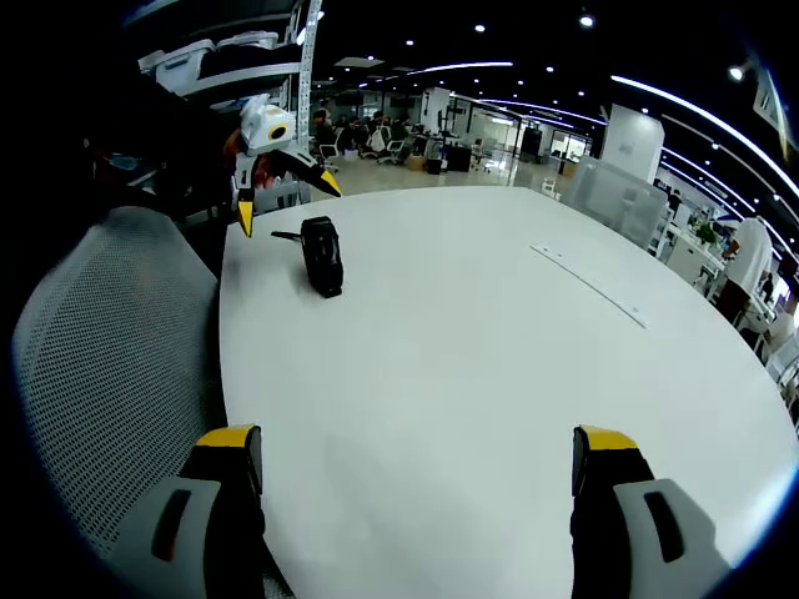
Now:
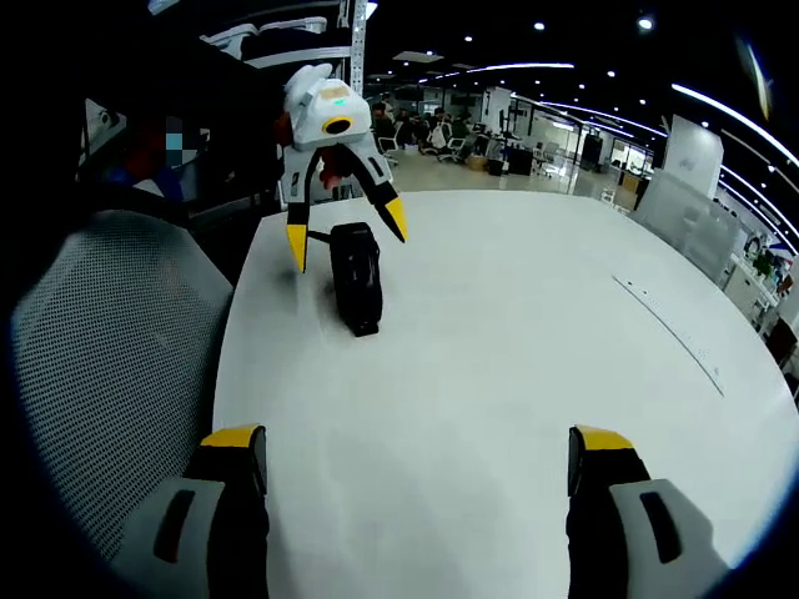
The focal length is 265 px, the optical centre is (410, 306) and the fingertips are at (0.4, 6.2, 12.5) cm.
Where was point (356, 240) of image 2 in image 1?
[321, 228]
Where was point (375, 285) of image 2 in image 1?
[337, 263]
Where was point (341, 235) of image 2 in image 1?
[308, 226]
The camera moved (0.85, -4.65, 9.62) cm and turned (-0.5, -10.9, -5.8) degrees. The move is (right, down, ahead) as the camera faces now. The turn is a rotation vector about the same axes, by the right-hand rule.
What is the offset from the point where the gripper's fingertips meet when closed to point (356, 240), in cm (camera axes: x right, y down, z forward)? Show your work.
Same point in image 1: (321, 228)
Lens distortion: too large to triangulate
Depth by eye: about 24.1 cm
Right of the camera: about -5.1 cm
Down from the camera: about -6.3 cm
From the fingertips = (right, down, depth) - fingertips = (-5.1, -6.3, 24.1) - (0.4, 6.2, 12.5) = (-5.5, -12.5, 11.6) cm
Is that point where the fingertips would close? no
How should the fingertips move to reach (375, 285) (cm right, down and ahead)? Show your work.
Same point in image 1: (337, 263)
Lens distortion: too large to triangulate
Depth by eye: about 25.0 cm
Right of the camera = (x - centre x) * depth / focal length = (375 - 410) * 25.0 / 265 = -3.3 cm
Down from the camera = (y - centre y) * depth / focal length = (285 - 306) * 25.0 / 265 = -2.0 cm
From the fingertips = (right, down, depth) - fingertips = (-3.3, -2.0, 25.0) - (0.4, 6.2, 12.5) = (-3.7, -8.2, 12.5) cm
Is that point where the fingertips would close? no
